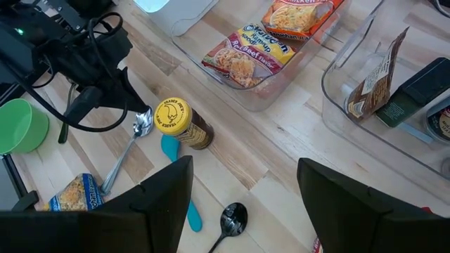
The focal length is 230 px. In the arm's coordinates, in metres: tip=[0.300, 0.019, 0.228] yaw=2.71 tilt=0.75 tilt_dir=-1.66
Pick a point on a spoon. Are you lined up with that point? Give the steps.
Spoon: at (143, 123)
Going straight down, the gripper lands at: (282, 194)
Offset right in the picture: about -0.236 m
Offset up in the picture: about 0.126 m
Picture right, in the arm's axes = (cos(yaw), sin(yaw)) = (cos(2.71), sin(2.71)) = (-0.908, 0.418)
Picture up, in the arm's axes = (-sin(yaw), cos(yaw)) = (-0.418, -0.908)
Move = offset right * picture right + offset up * picture up = -0.236 * (-0.908, 0.418) + 0.126 * (-0.418, -0.908) = (0.162, -0.213) m
Target = tip + move = (0.300, 0.019) + (0.162, -0.213) = (0.462, -0.194) m
Distance to move = sqrt(0.162^2 + (-0.213)^2) = 0.268 m
Lined up (within 0.02 m)? 0.268 >= 0.02, so no
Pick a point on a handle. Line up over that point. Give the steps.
Handle: at (116, 172)
Going straight down, the gripper lands at: (282, 194)
Offset right in the picture: about -0.290 m
Offset up in the picture: about 0.039 m
Picture right, in the arm's axes = (cos(yaw), sin(yaw)) = (cos(2.71), sin(2.71)) = (-0.908, 0.418)
Picture up, in the arm's axes = (-sin(yaw), cos(yaw)) = (-0.418, -0.908)
Move = offset right * picture right + offset up * picture up = -0.290 * (-0.908, 0.418) + 0.039 * (-0.418, -0.908) = (0.247, -0.157) m
Target = tip + move = (0.300, 0.019) + (0.247, -0.157) = (0.547, -0.138) m
Distance to move = sqrt(0.247^2 + (-0.157)^2) = 0.293 m
Already lined up (within 0.02 m)? 0.293 >= 0.02, so no
